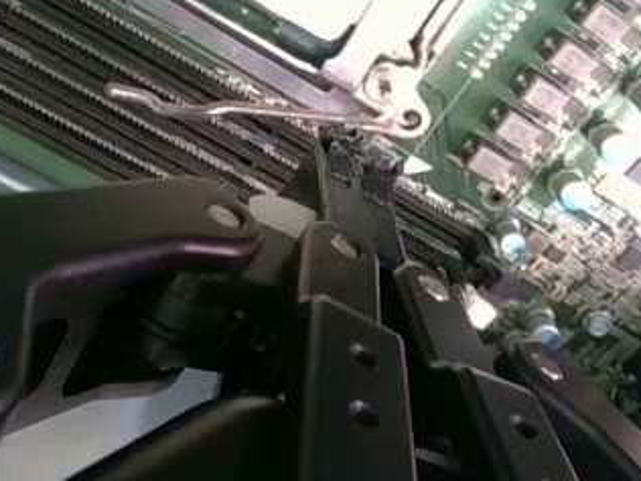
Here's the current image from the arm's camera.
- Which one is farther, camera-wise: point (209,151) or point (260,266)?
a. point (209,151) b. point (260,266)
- a
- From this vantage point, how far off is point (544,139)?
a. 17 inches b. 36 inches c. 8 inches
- c
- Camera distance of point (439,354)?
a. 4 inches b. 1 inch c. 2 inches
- a
